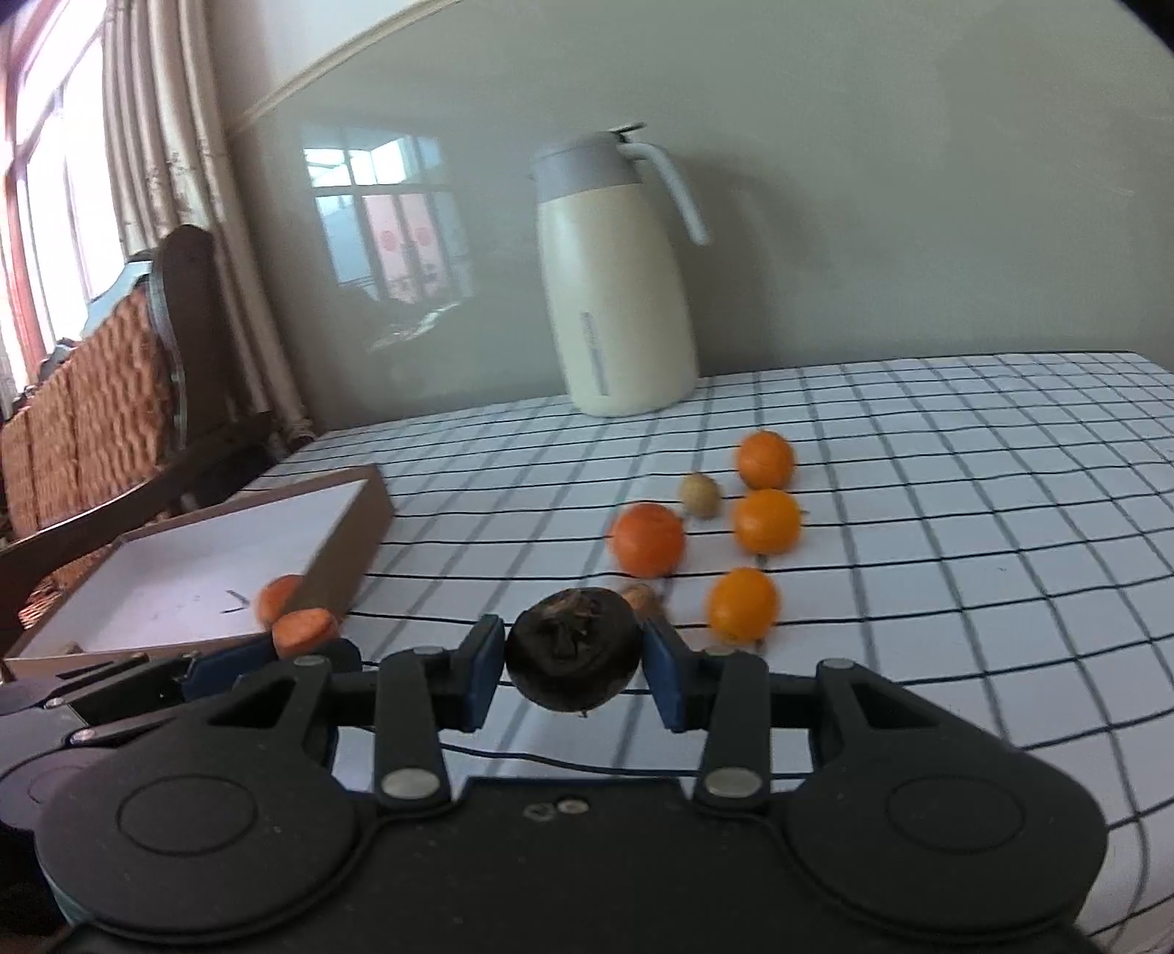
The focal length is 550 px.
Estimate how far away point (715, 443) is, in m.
0.416
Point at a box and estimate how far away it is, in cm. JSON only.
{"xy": [161, 591], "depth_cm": 39.2}
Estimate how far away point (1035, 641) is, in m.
0.161
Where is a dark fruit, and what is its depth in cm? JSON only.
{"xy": [572, 650], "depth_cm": 12.0}
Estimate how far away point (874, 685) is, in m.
0.076
